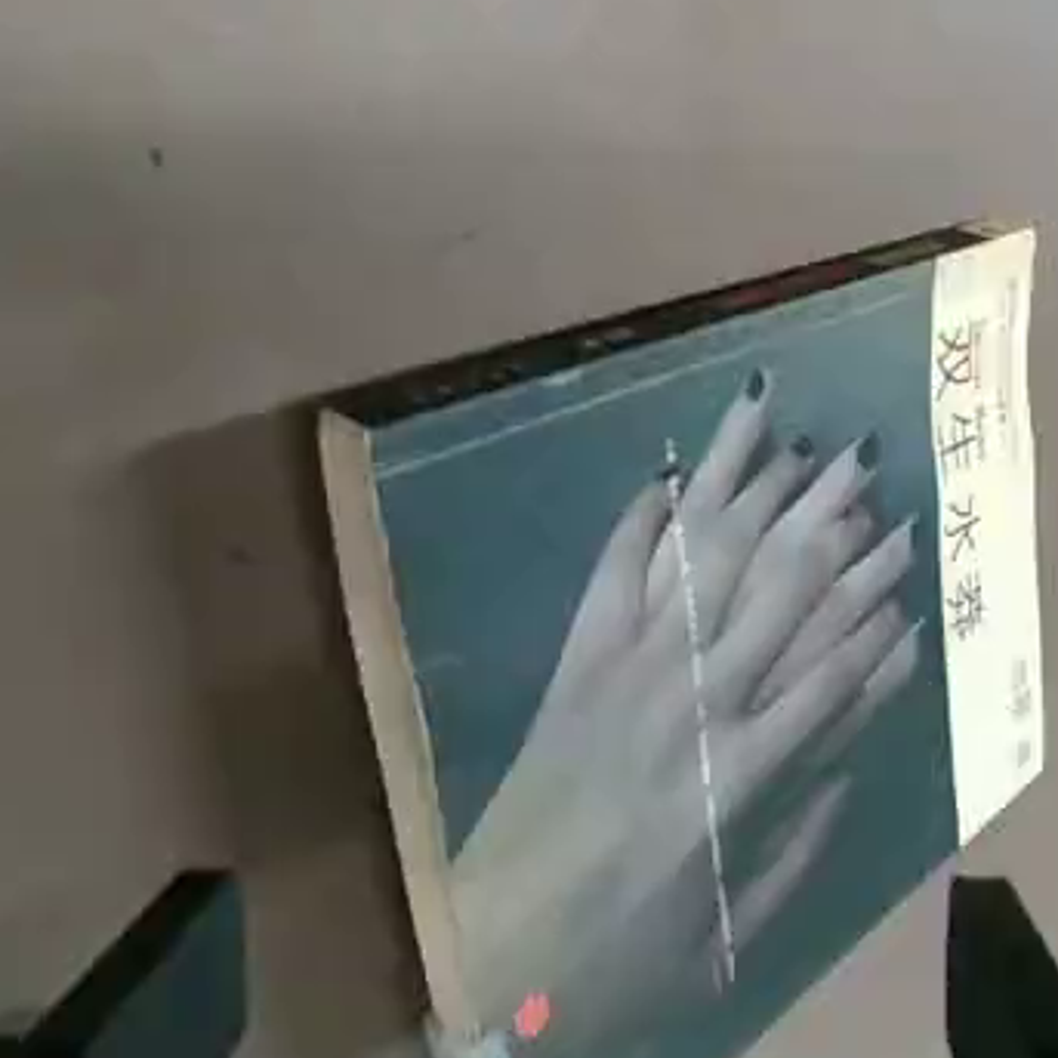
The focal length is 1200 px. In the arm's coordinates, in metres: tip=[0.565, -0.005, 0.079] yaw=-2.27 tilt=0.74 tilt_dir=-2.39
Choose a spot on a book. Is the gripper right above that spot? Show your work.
Book: pixel (692, 562)
Where the gripper would land: (407, 771)
Gap right in the image ≈ 0.067 m
Gap up in the image ≈ 0.023 m
Image right, in the arm's axes = (cos(yaw), sin(yaw)) = (cos(-2.27), sin(-2.27)) = (-0.644, -0.765)
Image up, in the arm's axes = (-sin(yaw), cos(yaw)) = (0.765, -0.644)
Move = gap right · image right + gap up · image up = 0.067 · (-0.644, -0.765) + 0.023 · (0.765, -0.644) = (-0.026, -0.066) m
Goal = tip + move = (0.565, -0.005) + (-0.026, -0.066) = (0.539, -0.071) m
Length of the move = √((-0.026)² + (-0.066)²) = 0.071 m
Lined up (within 0.02 m)? 0.071 ≥ 0.02, so no
